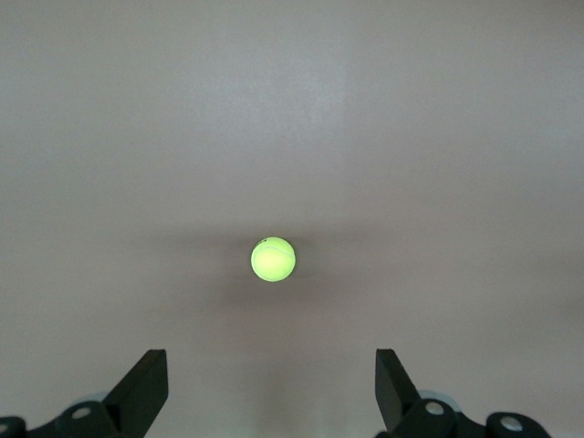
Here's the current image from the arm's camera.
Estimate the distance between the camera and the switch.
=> No switch in view.
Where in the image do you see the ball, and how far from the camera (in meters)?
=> column 272, row 260, 0.504 metres
